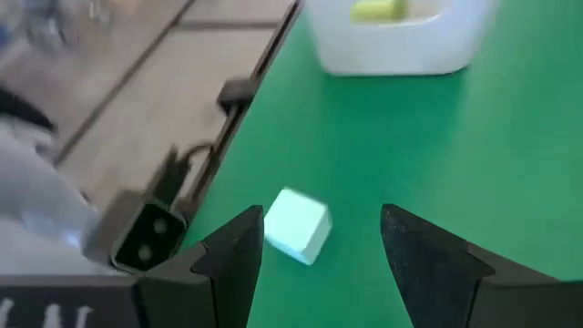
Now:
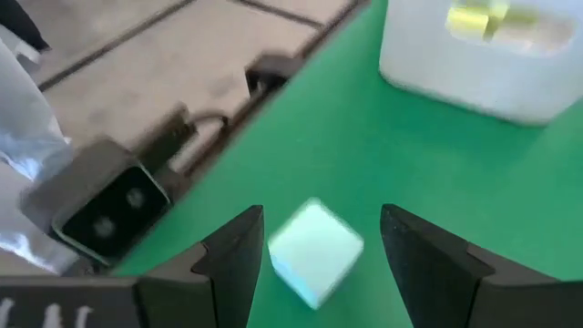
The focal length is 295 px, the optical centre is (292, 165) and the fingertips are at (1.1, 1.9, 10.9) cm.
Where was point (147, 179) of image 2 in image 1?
[162, 211]
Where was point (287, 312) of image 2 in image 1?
[290, 272]
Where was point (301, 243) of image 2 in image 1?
[281, 220]
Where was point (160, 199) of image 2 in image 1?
[178, 223]
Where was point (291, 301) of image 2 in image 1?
[289, 263]
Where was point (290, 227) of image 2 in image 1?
[271, 211]
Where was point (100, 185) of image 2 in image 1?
[131, 224]
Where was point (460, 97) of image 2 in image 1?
[392, 69]
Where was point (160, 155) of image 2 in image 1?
[170, 189]
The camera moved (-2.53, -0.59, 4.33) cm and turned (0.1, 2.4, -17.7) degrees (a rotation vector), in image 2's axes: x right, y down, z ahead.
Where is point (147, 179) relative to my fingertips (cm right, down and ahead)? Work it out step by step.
In image 1: (162, 211)
Lens distortion: small, but the point shifts too little to triangulate reliably
Depth by eye ~ 15.0 cm
Right of the camera = (x - centre x) * depth / focal length = (147 - 292) * 15.0 / 295 = -7.4 cm
Down from the camera = (y - centre y) * depth / focal length = (179 - 165) * 15.0 / 295 = 0.7 cm
From the fingertips = (right, down, depth) - fingertips = (-7.4, 0.7, 15.0) - (1.1, 1.9, 10.9) = (-8.5, -1.2, 4.1) cm
Would closing now pinch that exact spot? no
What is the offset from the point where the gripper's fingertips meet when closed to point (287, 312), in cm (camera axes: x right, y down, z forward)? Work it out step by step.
In image 1: (290, 272)
Lens distortion: small
Corrected for the turn = (290, 272) rotated by (-0.1, -2.4, 17.7) degrees = (245, 265)
Shift in y = 265 - 312 = -47 px
Pixels from centre = 265 - 165 = 100 px
Depth = (focal length * move down - pixels from centre * move ahead) / shift = (295 * (-0.59) - 100 * 4.33) / (-47) = (-174.05 - 433) / (-47) = -607.05 / (-47) = 12.9 cm
Right of the camera = (x - centre x) * depth / focal length = (287 - 292) * 12.9 / 295 = -0.2 cm
Down from the camera = (y - centre y) * depth / focal length = (312 - 165) * 12.9 / 295 = 6.4 cm
From the fingertips = (right, down, depth) - fingertips = (-0.2, 6.4, 12.9) - (1.1, 1.9, 10.9) = (-1.3, 4.5, 2.0) cm
Would closing now pinch that exact spot? no
